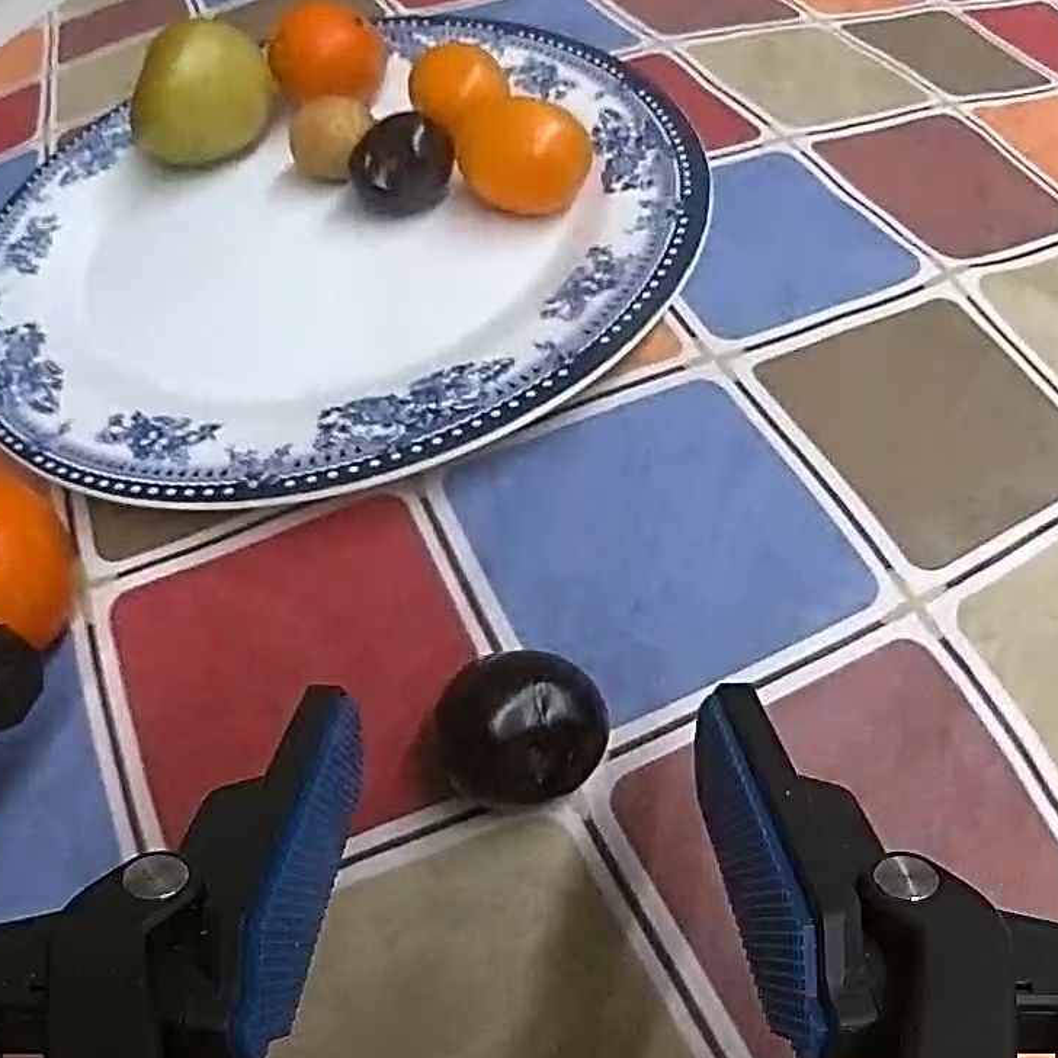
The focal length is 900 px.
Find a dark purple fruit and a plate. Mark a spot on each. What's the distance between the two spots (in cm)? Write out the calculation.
Dark purple fruit: at (518, 721), depth ~ 13.1 cm
Plate: at (227, 334), depth ~ 21.5 cm
Gap in the image plane ~ 10.3 cm
Depth gap = 21.5 - 13.1 = 8.4 cm
Distance = sqrt(gap in the image plane**2 + depth gap**2) = sqrt(10.3**2 + 8.4**2) = 13.3 cm
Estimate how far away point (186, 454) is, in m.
0.18
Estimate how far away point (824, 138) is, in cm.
26.2
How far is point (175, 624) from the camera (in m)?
0.17
